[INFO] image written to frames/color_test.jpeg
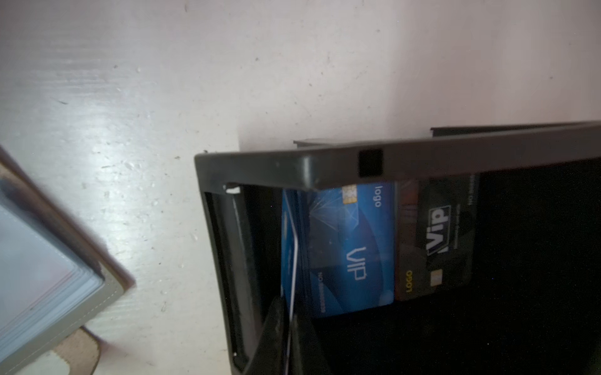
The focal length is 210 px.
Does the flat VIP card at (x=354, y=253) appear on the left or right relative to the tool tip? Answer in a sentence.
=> For the flat VIP card at (x=354, y=253), it's right.
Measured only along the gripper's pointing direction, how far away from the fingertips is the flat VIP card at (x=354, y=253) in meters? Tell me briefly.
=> Close to 0.035m.
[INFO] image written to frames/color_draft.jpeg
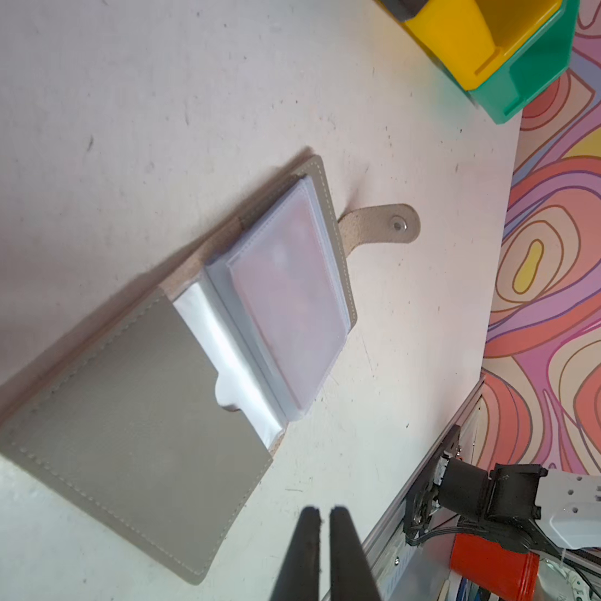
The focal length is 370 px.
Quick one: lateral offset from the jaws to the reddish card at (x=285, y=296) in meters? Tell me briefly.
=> 0.016m to the left or so.
